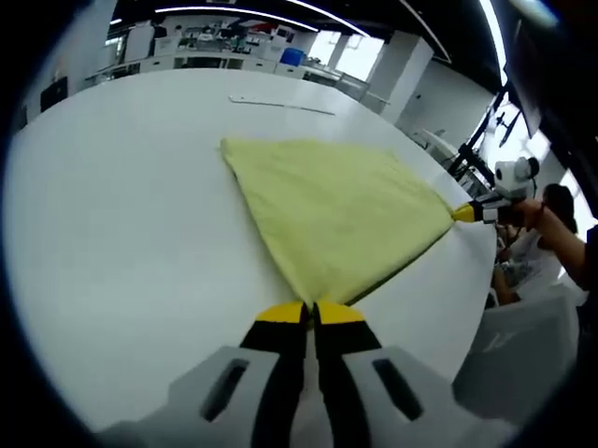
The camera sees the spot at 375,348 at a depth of 6.7 cm.
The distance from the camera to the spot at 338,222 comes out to 18.9 cm.
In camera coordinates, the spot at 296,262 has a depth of 14.2 cm.
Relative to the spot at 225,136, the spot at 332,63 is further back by 448.1 cm.
